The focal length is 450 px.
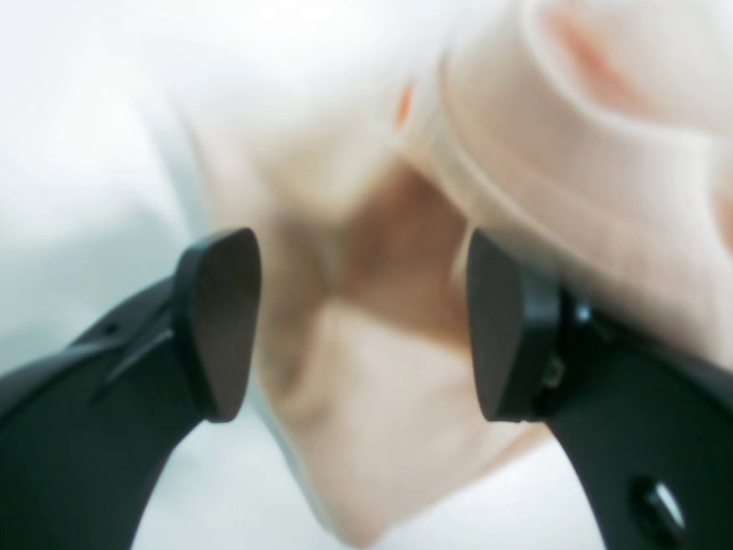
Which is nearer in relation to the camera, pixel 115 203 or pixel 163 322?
pixel 163 322

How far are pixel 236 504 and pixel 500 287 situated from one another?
131 millimetres

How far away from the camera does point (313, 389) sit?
15.4 centimetres

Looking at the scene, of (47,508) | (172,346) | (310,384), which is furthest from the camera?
(310,384)

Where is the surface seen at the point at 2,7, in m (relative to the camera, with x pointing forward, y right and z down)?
(0.169, -0.134, -0.099)

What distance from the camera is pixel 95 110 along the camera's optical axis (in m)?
0.171

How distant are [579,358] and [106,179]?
17.0cm

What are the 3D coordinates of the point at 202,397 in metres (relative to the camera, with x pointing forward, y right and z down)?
(0.090, -0.033, 0.024)

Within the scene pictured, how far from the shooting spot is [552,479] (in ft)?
0.593

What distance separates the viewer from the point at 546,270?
0.258 ft

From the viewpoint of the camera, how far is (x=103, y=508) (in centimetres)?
7.0

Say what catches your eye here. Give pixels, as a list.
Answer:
- T-shirt (500,231)

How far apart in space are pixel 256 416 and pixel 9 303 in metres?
0.096

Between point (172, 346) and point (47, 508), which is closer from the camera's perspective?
point (47, 508)

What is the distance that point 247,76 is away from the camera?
0.179 m

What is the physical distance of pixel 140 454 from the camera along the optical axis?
7.7cm

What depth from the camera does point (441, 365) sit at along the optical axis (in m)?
0.156

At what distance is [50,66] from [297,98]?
91 mm
